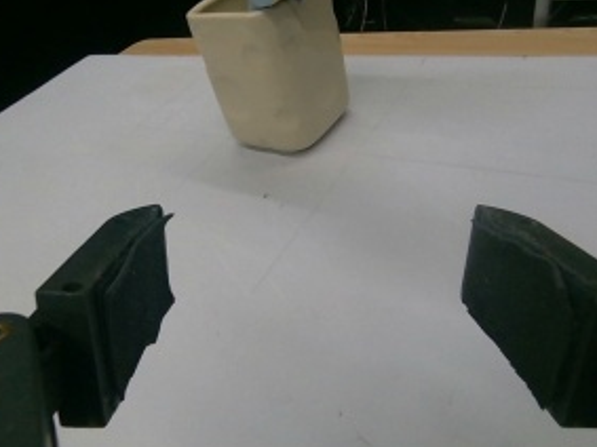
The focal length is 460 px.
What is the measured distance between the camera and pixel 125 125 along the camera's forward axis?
46.2 centimetres

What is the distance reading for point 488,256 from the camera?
0.093 m

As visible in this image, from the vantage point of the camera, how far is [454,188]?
279mm

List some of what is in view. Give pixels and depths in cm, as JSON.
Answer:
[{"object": "cup", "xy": [271, 66], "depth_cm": 29.1}]

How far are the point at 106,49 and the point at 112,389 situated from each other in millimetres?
1587

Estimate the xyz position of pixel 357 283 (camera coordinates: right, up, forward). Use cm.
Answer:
(3.1, -3.2, 24.3)

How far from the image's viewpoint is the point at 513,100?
33.3 cm

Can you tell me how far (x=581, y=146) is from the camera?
0.919 feet

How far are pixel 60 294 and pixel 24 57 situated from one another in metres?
1.402

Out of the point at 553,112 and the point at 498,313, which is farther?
the point at 553,112

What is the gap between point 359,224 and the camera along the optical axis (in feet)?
0.904

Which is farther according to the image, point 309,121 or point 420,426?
point 309,121

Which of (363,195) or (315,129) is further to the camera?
(315,129)

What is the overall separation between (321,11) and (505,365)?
0.238 meters

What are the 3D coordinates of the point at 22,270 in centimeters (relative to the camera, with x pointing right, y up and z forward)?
(-19.8, -3.4, 32.0)

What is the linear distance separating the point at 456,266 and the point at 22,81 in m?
1.331

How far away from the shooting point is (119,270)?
0.076 metres

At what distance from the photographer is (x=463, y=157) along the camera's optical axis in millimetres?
299
